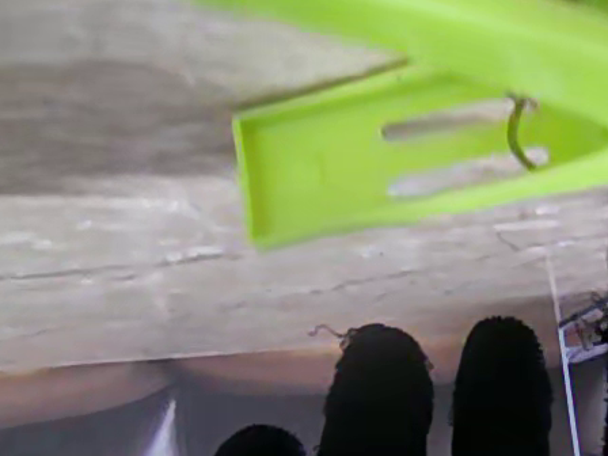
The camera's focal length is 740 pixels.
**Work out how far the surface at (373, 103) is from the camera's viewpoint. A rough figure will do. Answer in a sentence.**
Seen from the camera, the surface at (373, 103) lies at a depth of 156 mm.

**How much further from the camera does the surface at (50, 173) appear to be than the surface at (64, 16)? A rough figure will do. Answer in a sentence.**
Relative to the camera, the surface at (50, 173) is deeper than the surface at (64, 16) by 62 mm.

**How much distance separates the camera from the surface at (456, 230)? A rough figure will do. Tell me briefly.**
The depth at the surface at (456, 230) is 272 mm.

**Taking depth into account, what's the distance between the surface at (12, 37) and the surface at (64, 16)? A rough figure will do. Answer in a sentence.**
The surface at (64, 16) lies at a distance from the surface at (12, 37) of about 11 mm.

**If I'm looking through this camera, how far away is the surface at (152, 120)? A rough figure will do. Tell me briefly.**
The surface at (152, 120) sits 166 mm from the camera.

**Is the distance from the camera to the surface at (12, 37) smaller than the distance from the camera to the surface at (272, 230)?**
Yep

